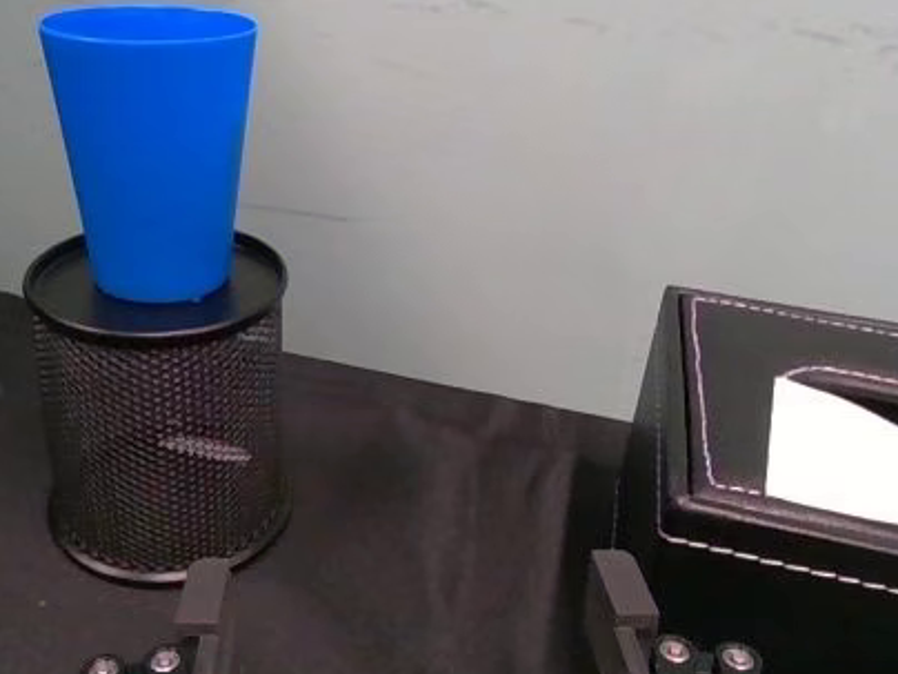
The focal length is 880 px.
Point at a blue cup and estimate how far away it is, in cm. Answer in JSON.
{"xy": [152, 81], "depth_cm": 23.2}
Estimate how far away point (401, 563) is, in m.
0.31
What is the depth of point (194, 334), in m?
0.25
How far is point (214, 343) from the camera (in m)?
0.26
